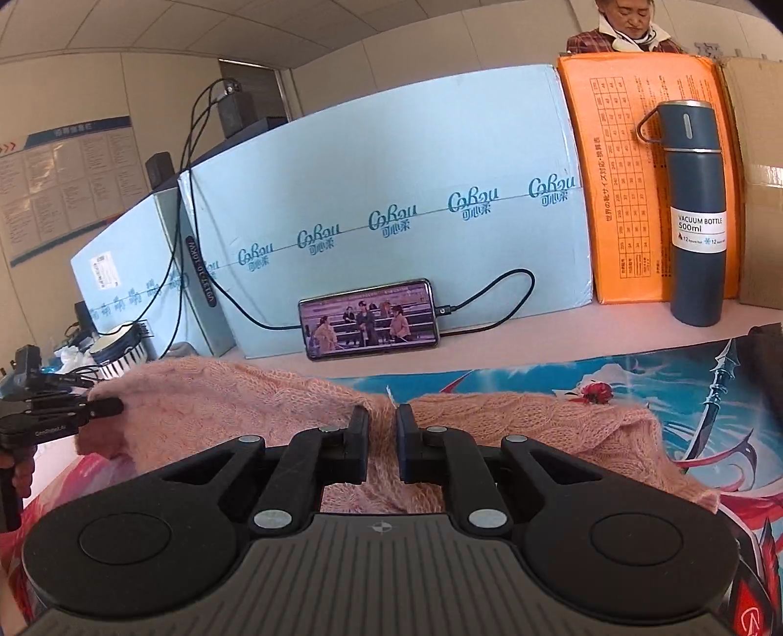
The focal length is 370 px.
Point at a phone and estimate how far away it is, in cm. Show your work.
Pixel: (384, 319)
Edge pixels: (363, 289), (373, 353)
Apparent size = √((373 - 363)² + (353 - 289)²) = 65 px
Actual size ≈ 7.2 cm
Distance from the camera = focal length × actual size / apparent size = 370 × 7.2 / 65 = 41.0 cm
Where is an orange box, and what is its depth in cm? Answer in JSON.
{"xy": [610, 89], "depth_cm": 26.1}
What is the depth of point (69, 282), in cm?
156.9
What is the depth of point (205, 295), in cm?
51.6
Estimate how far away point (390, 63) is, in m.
3.207
